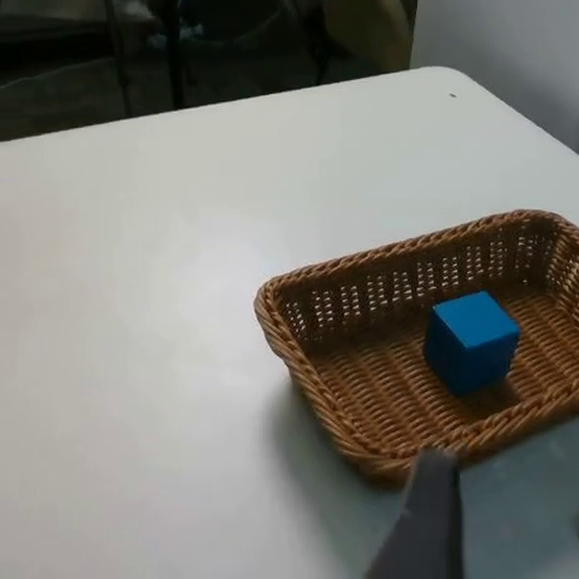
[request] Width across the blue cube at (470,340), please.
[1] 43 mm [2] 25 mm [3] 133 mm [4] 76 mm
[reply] 4
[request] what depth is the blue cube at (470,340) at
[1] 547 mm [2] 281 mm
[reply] 1
